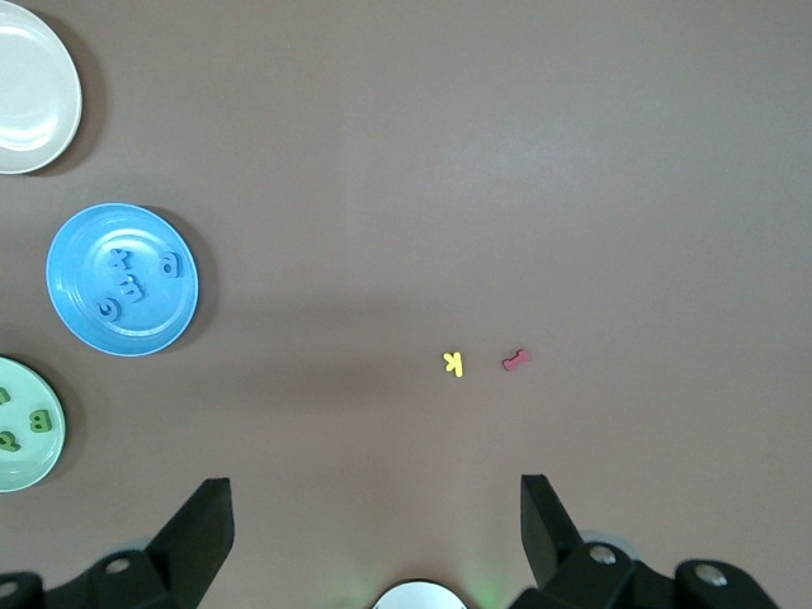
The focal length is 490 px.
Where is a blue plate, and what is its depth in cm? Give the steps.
Pixel: (119, 269)
Endpoints: (65, 223), (178, 335)
Apparent span = sqrt((178 - 65)^2 + (335 - 223)^2) = 159 px
Physical span ≈ 19.7 cm
Depth = focal length * physical span / apparent span = 490 * 19.7 / 159 = 60.7 cm
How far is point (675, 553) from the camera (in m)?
0.690
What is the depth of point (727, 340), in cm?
63.4
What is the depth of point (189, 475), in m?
0.697
